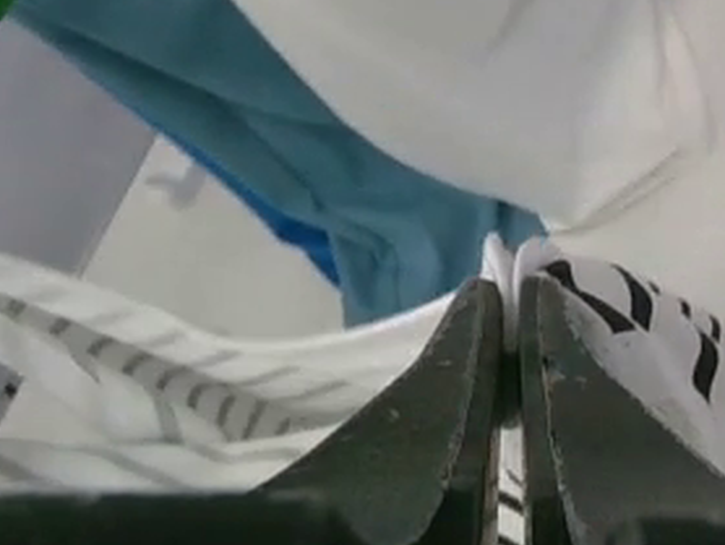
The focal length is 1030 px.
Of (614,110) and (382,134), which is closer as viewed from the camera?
(382,134)

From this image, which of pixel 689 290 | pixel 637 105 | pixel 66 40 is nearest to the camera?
pixel 66 40

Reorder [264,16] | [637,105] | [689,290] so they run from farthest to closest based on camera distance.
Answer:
[637,105], [689,290], [264,16]

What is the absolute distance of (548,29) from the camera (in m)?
0.562

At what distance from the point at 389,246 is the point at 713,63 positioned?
0.758ft

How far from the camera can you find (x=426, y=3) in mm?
485

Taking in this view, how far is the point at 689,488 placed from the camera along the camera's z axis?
7.5 centimetres

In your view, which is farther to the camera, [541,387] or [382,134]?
[382,134]

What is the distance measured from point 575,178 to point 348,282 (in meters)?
0.163

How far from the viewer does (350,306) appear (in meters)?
0.663

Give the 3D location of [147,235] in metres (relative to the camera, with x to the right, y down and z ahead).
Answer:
(-0.164, -0.031, 0.837)

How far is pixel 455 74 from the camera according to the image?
0.510 m

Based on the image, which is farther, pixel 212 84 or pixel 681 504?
pixel 212 84

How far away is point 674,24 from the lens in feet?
1.998

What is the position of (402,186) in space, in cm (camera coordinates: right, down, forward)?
(2.6, -5.5, 65.0)

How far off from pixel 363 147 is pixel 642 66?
0.584 ft

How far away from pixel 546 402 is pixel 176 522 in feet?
0.210

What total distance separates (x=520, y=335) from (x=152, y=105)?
46.3 cm

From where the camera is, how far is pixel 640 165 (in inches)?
22.75

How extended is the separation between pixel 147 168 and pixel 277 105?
325 millimetres

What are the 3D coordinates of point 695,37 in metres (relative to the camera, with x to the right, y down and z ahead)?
(0.204, -0.144, 0.600)

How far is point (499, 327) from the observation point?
12.2 centimetres

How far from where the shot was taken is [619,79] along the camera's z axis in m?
0.601
